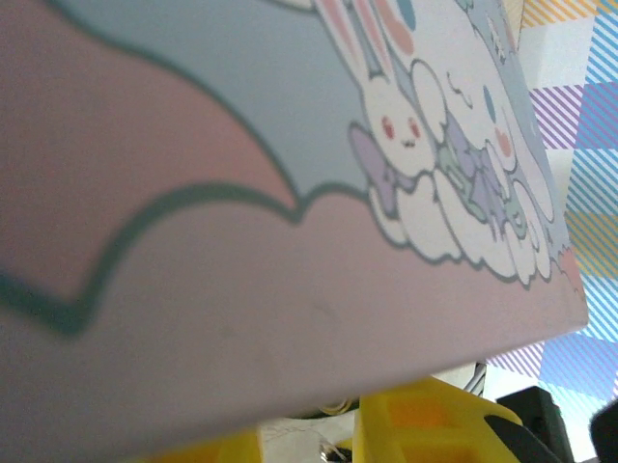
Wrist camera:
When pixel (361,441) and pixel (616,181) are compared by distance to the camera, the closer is pixel (361,441).
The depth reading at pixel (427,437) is 2 inches.
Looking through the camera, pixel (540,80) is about 22 inches away.
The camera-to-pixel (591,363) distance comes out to 21 inches.
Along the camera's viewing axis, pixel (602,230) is 20 inches out.
